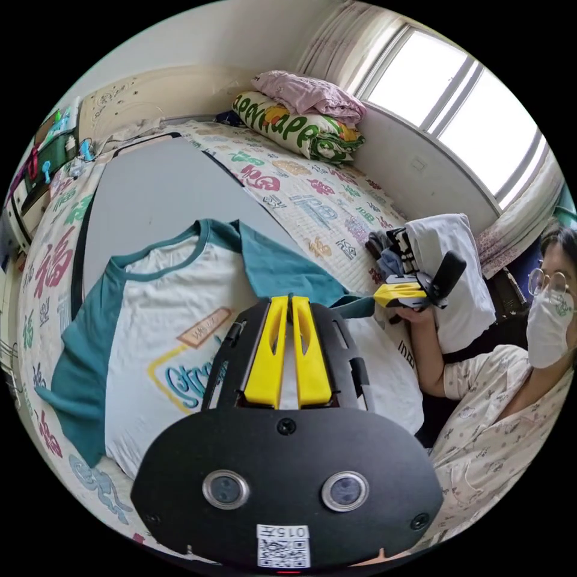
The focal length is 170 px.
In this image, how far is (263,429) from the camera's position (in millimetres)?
46

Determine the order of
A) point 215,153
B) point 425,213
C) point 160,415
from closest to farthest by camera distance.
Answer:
point 160,415 < point 215,153 < point 425,213

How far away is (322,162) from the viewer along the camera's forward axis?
1.26 metres

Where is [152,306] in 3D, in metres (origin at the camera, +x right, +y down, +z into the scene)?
(-0.302, 0.027, 0.296)

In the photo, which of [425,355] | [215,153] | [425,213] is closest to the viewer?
[425,355]

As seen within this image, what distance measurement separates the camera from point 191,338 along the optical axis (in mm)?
303

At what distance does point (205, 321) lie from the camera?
1.077ft

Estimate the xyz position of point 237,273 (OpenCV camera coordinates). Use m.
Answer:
(-0.130, -0.053, 0.400)

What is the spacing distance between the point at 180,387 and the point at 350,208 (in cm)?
104.4

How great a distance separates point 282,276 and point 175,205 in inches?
17.68

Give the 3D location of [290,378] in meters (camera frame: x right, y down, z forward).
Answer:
(0.000, 0.173, 0.322)

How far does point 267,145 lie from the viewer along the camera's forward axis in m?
1.10

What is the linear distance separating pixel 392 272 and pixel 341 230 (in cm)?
28.3

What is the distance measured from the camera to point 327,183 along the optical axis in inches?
37.61

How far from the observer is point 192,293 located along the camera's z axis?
1.123ft

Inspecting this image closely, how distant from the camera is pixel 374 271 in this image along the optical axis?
0.64 m

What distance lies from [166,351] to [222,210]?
455 mm

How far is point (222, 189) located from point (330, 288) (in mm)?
549

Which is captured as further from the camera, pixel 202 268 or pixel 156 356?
pixel 202 268

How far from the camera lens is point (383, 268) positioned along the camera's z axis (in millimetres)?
602

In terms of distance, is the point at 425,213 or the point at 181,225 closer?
the point at 181,225

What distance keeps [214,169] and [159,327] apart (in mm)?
745

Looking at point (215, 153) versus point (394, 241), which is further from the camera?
point (215, 153)
